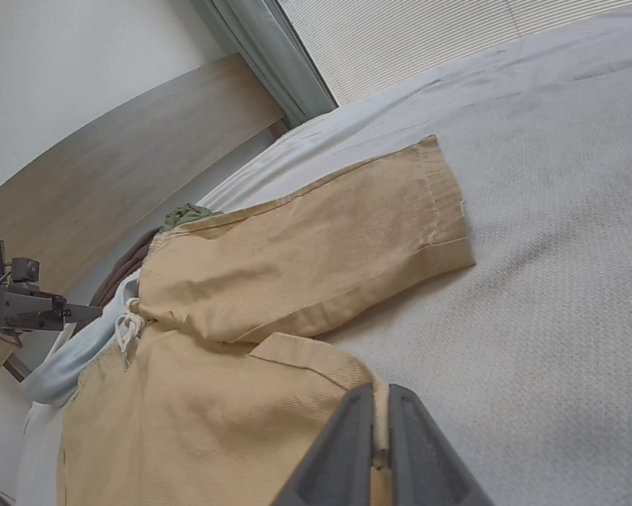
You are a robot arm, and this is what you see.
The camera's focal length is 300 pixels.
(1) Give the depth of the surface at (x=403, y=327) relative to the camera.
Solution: 143mm
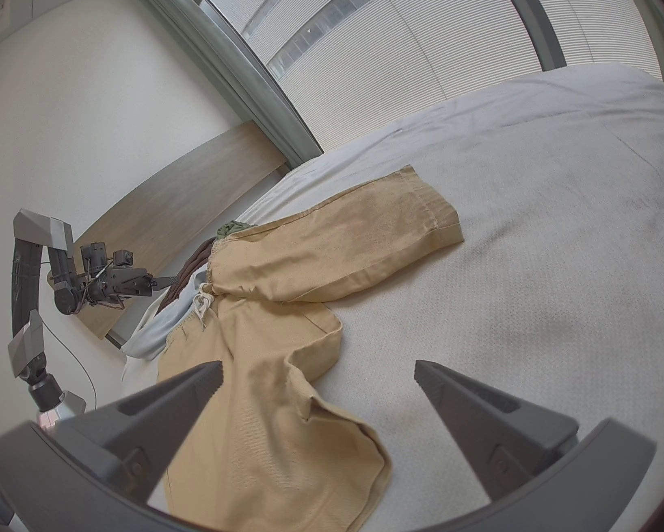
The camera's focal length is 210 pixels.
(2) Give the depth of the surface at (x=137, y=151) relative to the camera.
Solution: 748mm
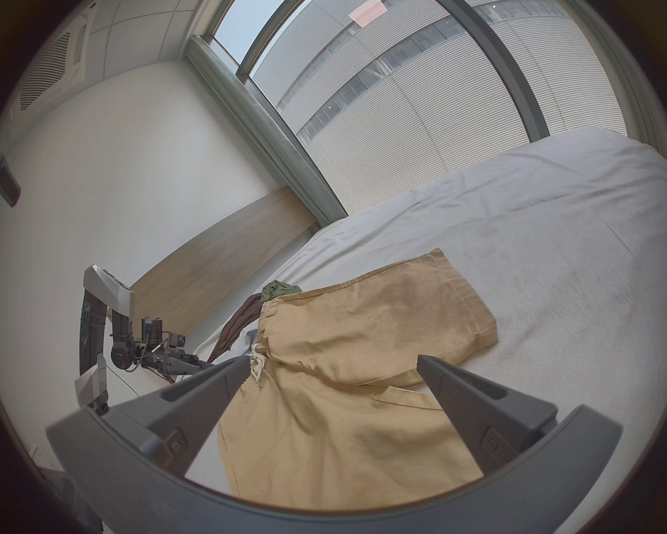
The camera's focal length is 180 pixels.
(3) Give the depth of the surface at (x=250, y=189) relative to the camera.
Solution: 1241mm
